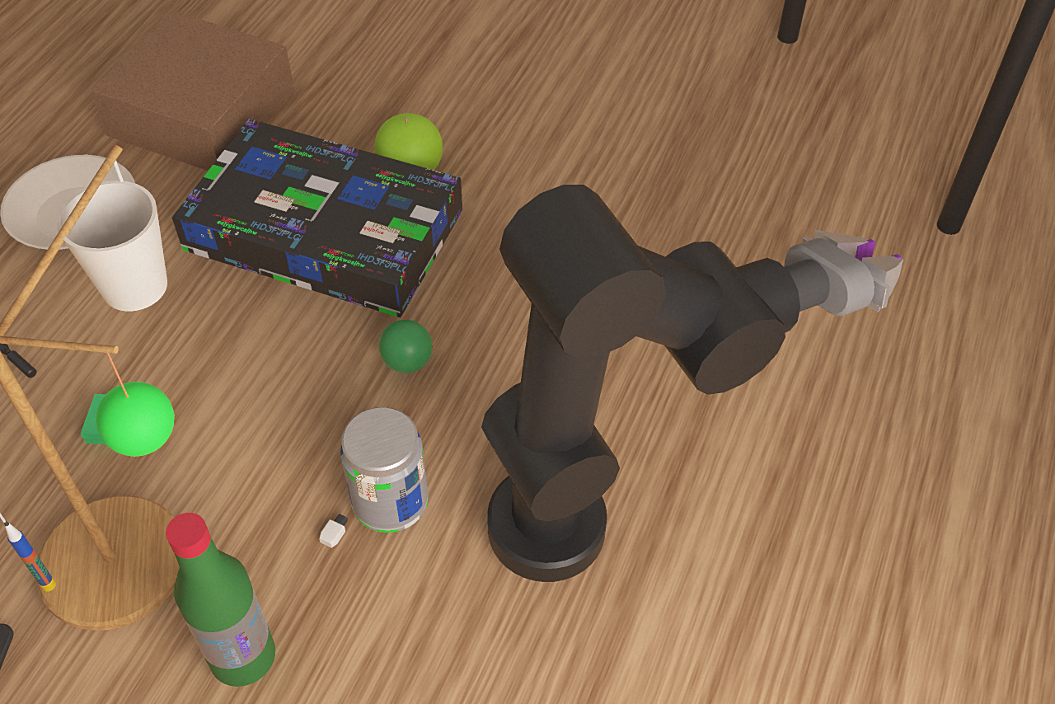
To grasp the cup at pixel (127, 263), the gripper must open about 6.7 cm.
Seen from the camera, of the ball at pixel (134, 419) and the box at pixel (321, 216) the further one is the box.
Relative to the camera, the cup at pixel (127, 263) sits at a depth of 90.1 cm.
The true width of the ball at pixel (134, 419) is 5.5 cm.
Lengthwise, the box at pixel (321, 216) comes in at around 28.6 cm.
